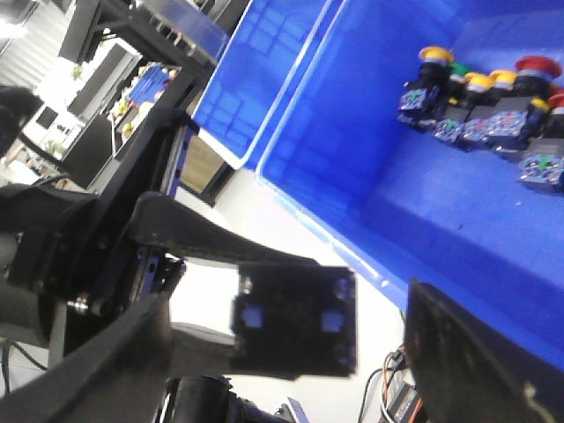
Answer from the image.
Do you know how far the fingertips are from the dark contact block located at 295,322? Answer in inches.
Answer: 0.1 in
